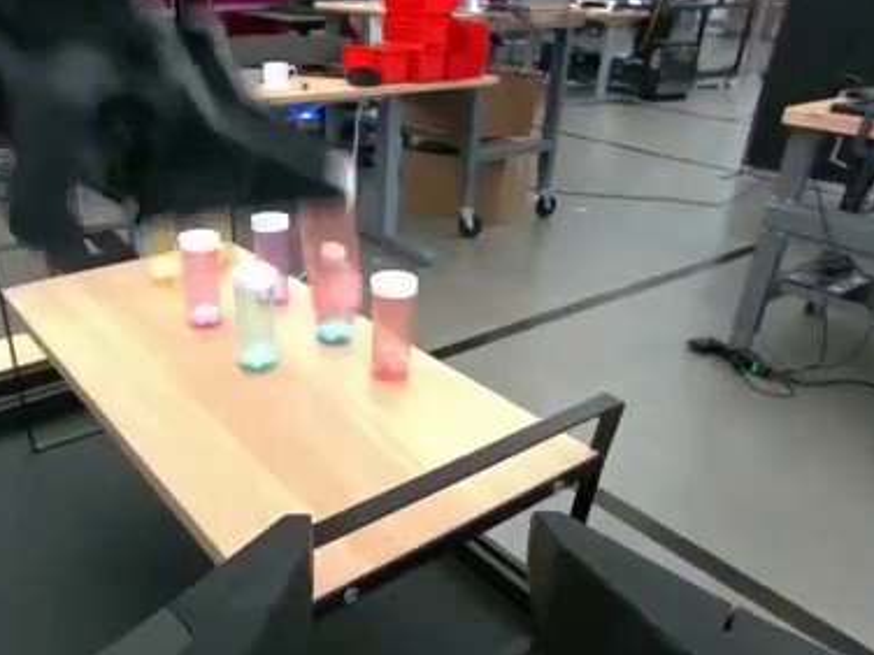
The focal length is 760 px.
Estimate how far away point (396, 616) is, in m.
0.488
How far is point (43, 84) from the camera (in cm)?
21.3
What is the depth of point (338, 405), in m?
0.430
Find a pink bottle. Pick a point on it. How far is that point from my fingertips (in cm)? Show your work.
Where the fingertips would meet: at (420, 540), depth ≈ 10.9 cm
Pink bottle: at (393, 284), depth ≈ 42.9 cm
Ahead = object depth − fingertip depth = 42.9 − 10.9 = 32.0 cm
Right of the fingertips ≈ 1.6 cm
Down from the fingertips ≈ -9.1 cm
Straight-line distance = √(ahead² + right² + down²) = √(32.0² + 1.6² + (-9.1)²) = 33.3 cm
